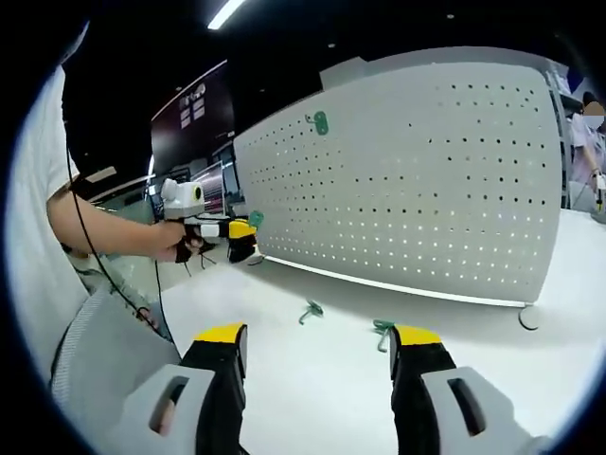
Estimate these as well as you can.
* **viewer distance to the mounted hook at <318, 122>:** 322 mm.
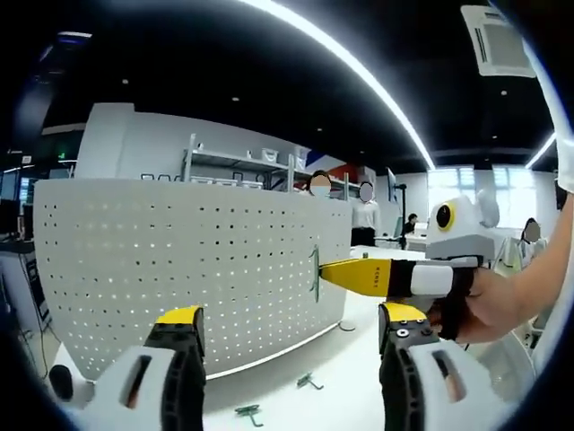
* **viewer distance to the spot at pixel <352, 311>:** 586 mm.
